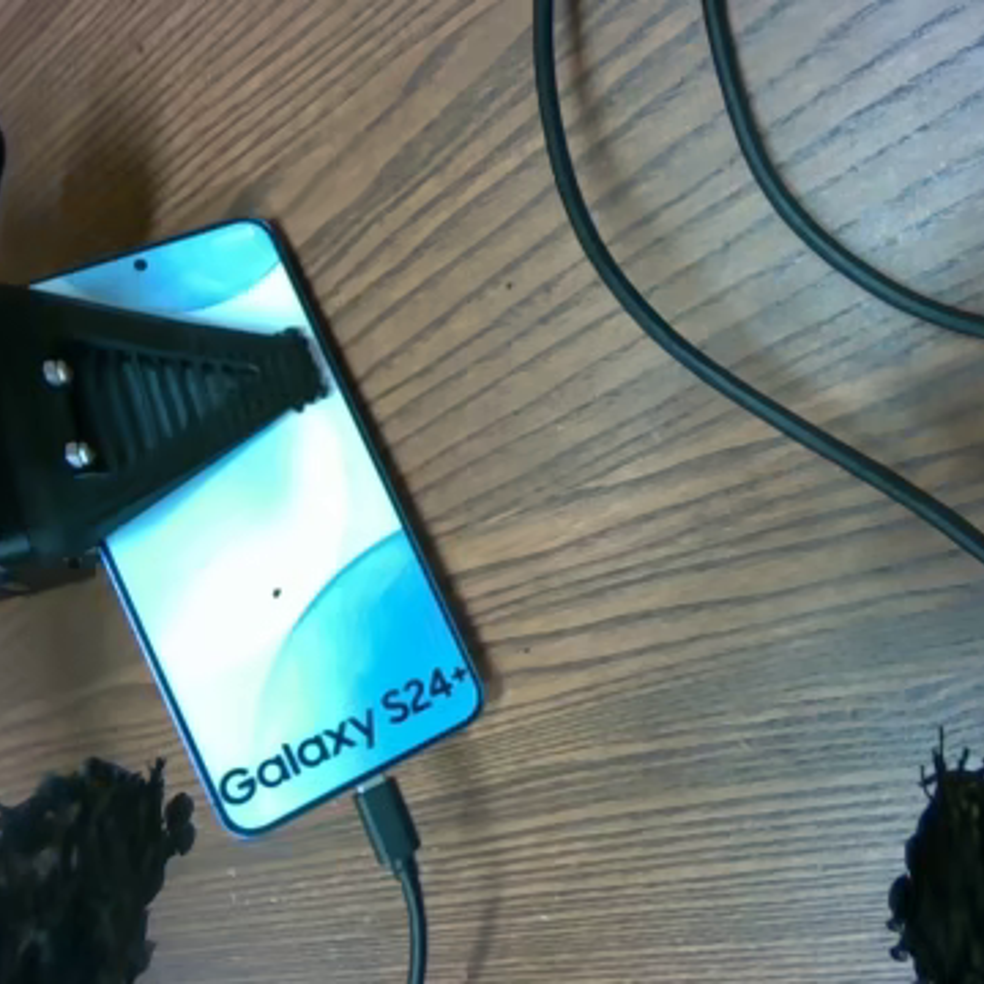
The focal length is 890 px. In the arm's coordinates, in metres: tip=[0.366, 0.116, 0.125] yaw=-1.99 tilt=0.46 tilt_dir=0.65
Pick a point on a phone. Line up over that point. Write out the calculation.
Phone: pixel (271, 572)
Going straight down, the gripper lands at: (774, 524)
Offset right in the picture ≈ -0.131 m
Offset up in the picture ≈ -0.021 m
Picture right, in the arm's axes = (cos(yaw), sin(yaw)) = (cos(-1.99), sin(-1.99)) = (-0.407, -0.913)
Picture up, in the arm's axes = (-sin(yaw), cos(yaw)) = (0.913, -0.407)
Move = offset right * picture right + offset up * picture up = -0.131 * (-0.407, -0.913) + (-0.021) * (0.913, -0.407) = (0.034, 0.128) m
New position = tip + move = (0.366, 0.116) + (0.034, 0.128) = (0.400, 0.244) m
Length of the move = sqrt(0.034^2 + 0.128^2) = 0.132 m
Lined up before moving (within 0.02 m)? 0.132 >= 0.02, so no
